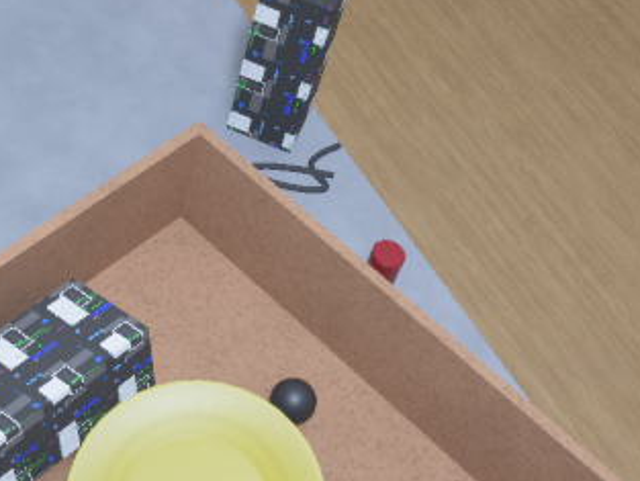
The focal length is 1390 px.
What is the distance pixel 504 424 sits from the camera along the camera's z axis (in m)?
1.117

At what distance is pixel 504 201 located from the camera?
2.237m

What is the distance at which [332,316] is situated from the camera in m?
1.199

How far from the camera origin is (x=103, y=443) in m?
1.047

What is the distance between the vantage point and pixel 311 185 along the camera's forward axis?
4.405 ft

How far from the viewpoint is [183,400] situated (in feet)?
3.509

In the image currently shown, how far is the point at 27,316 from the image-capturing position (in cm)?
110.2

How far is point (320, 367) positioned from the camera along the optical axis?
1.216 meters

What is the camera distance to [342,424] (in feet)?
3.892
